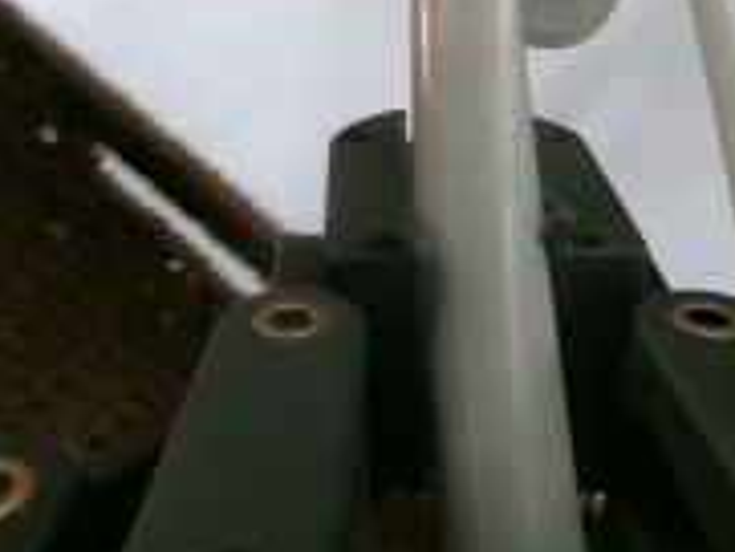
(1) Which is further off, point 611,107 or point 30,497?
Solution: point 611,107
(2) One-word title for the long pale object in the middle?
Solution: Tube
(3) Which object lies further away from the lens, point 647,66 or point 448,472?
Solution: point 647,66
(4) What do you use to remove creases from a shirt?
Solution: An iron
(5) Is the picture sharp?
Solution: No, it is rather blurry and low in detail.
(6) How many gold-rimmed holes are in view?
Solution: Three
(7) please estimate depth for the grey bar near 481,290
(in centimeters) Number only.
Solution: 8.5
(8) closer to camera: point 111,513 or point 213,286?
Solution: point 111,513
